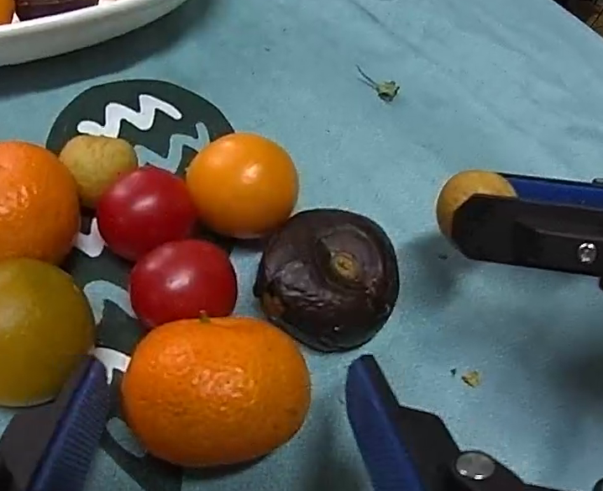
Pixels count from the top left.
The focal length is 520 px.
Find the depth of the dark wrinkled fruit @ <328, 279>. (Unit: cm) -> 14.9 cm
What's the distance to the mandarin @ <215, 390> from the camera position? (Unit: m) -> 0.105 m
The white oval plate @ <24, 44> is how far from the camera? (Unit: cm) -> 17.4 cm
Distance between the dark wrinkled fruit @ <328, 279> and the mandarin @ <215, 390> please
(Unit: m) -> 0.055 m
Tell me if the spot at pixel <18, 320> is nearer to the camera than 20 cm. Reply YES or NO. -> YES
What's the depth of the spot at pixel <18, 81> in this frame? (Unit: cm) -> 19.8 cm
